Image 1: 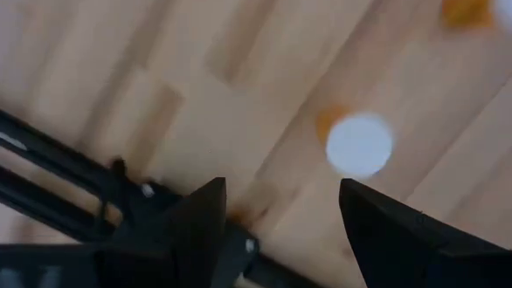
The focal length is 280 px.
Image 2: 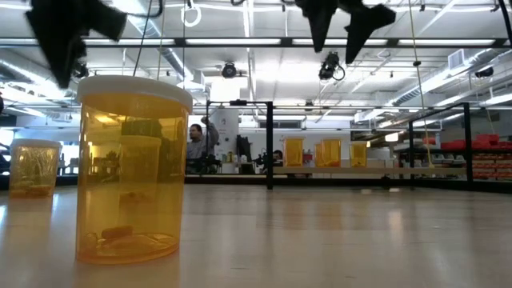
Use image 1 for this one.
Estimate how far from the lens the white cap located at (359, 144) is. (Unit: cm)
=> 19.3 centimetres.
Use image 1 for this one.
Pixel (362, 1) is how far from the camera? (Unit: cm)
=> 22.6 centimetres.
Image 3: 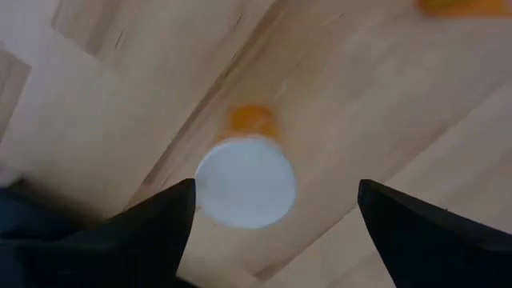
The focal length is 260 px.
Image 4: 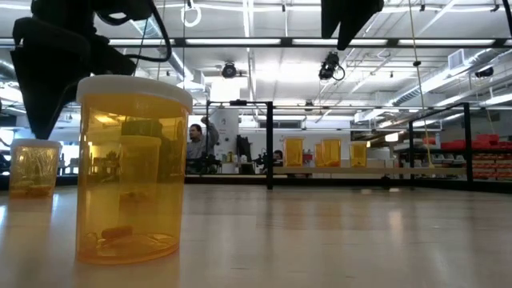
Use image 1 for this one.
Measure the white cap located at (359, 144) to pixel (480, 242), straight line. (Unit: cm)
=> 13.5 centimetres.
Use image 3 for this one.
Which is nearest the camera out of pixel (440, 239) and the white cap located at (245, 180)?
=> Pixel (440, 239).
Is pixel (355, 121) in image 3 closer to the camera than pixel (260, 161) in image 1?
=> Yes.
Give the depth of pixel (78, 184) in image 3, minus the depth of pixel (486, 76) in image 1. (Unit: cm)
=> -4.4 centimetres.
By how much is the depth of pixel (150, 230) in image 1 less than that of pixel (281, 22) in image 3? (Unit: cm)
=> 8.0 centimetres.
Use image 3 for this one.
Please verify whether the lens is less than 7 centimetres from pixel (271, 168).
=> No.
